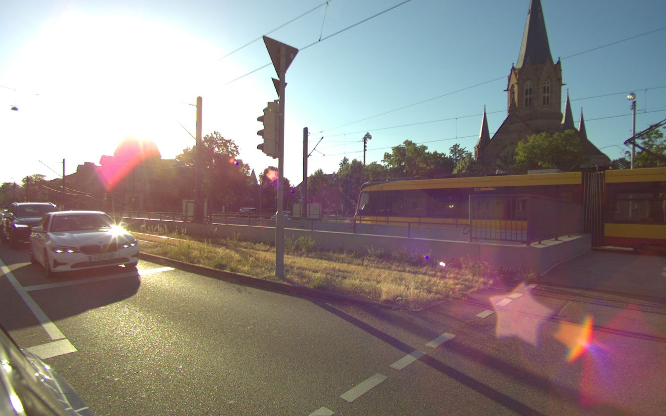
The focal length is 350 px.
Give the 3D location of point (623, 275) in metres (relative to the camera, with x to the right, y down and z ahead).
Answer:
(6.25, 1.40, 7.30)

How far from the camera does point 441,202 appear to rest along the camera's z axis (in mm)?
18761

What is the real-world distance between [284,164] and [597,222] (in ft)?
46.1

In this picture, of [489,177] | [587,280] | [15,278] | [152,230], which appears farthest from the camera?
[152,230]

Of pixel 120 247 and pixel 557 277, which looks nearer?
pixel 557 277

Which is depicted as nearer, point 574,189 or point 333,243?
point 333,243

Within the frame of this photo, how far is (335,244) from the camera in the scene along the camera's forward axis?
11495mm

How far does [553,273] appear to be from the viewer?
7502 millimetres

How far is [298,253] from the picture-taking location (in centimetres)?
1141

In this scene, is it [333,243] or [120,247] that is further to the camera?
[333,243]

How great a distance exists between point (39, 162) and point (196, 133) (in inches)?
1435

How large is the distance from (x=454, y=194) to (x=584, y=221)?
5940 millimetres

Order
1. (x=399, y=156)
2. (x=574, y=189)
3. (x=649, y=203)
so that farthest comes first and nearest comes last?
(x=399, y=156) → (x=574, y=189) → (x=649, y=203)

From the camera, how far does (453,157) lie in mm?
72977

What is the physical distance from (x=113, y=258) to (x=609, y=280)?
10695mm

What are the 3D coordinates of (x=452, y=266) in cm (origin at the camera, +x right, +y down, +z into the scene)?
(315, 147, 874)

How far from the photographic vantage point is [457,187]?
1814 cm

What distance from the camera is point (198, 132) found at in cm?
1882

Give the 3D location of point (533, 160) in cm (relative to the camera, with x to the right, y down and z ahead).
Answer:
(3289, -721, 5541)

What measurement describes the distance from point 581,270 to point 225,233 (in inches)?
534

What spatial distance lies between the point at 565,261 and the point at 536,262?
7.82 ft

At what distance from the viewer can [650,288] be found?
621cm

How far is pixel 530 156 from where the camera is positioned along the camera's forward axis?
178ft
